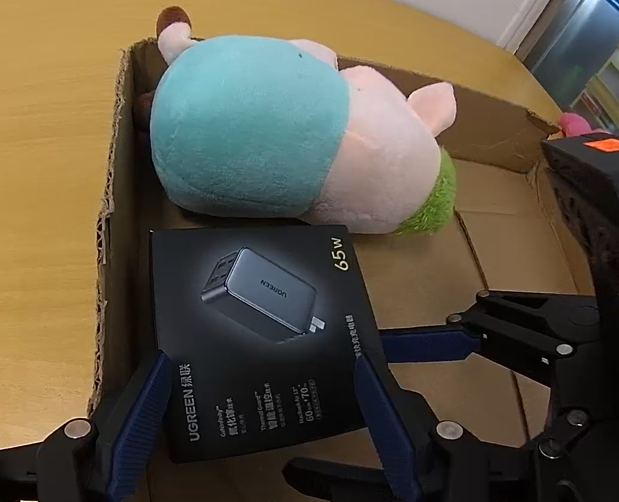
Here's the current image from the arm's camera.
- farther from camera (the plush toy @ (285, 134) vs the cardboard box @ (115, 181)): the plush toy
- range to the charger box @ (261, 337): 14.7 centimeters
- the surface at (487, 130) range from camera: 32.5 centimeters
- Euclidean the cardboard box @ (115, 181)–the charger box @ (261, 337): 8.8 centimeters
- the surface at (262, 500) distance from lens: 15.1 centimeters
